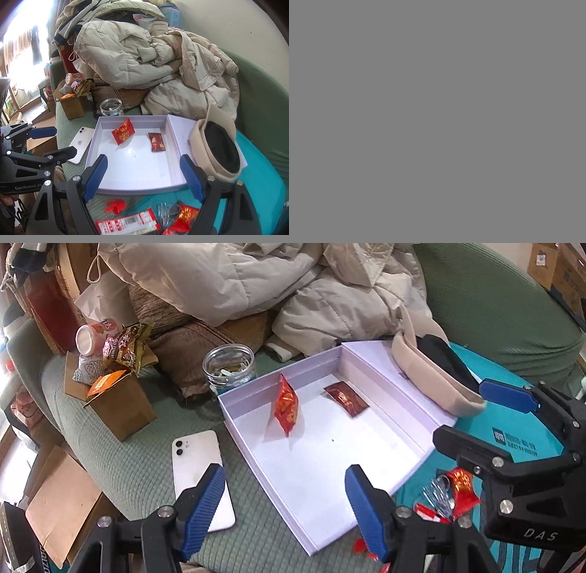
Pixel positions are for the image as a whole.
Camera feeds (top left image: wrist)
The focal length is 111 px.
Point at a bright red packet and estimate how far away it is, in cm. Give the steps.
Pixel: (124, 132)
Endpoints: (114, 139), (132, 125)
Apparent span = √((132 − 114)² + (139 − 125)²) = 23 px
Physical span ≈ 7.2 cm
Distance = focal length × physical span ÷ apparent span = 111 × 7.2 ÷ 23 = 34.7 cm
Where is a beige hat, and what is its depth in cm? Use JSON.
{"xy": [215, 145], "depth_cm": 22.3}
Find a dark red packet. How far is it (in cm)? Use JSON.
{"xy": [157, 142], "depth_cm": 33.1}
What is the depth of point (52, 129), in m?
0.149
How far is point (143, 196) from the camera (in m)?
0.227
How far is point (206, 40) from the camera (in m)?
0.348
